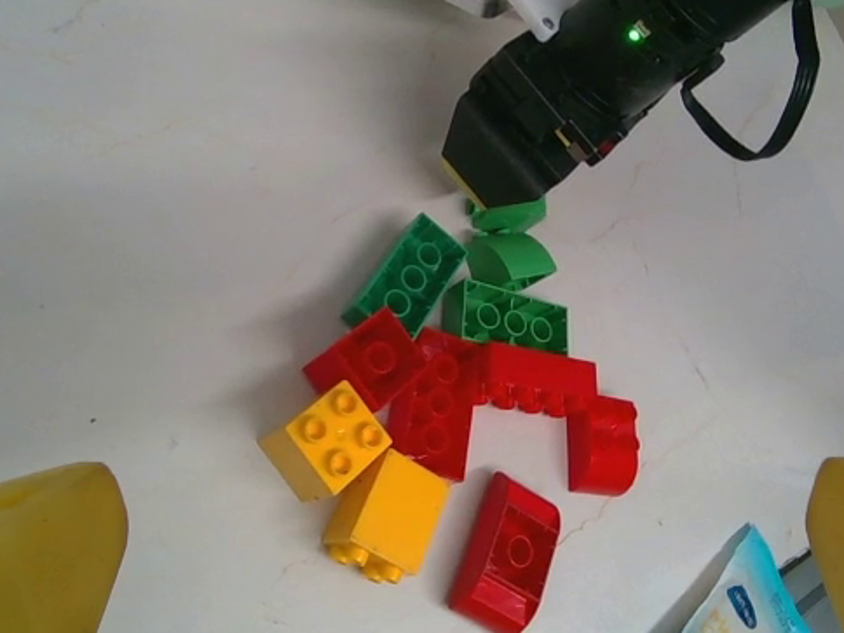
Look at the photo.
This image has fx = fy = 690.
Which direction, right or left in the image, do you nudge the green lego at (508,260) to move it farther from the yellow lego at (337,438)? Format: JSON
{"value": "right"}

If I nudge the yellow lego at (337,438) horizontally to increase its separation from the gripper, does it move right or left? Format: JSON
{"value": "left"}

